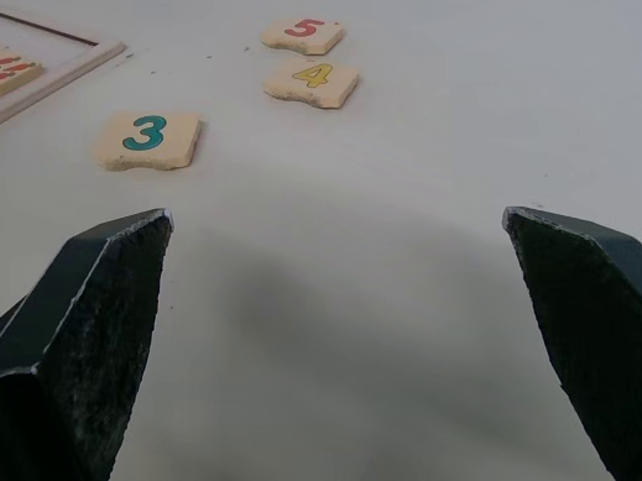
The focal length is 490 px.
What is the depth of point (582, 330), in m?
0.08
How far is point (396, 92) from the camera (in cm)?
20.3
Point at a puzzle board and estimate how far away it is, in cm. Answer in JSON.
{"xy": [67, 53], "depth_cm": 23.2}
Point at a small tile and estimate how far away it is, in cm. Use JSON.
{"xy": [139, 140], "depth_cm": 17.7}
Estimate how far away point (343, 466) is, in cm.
9.8
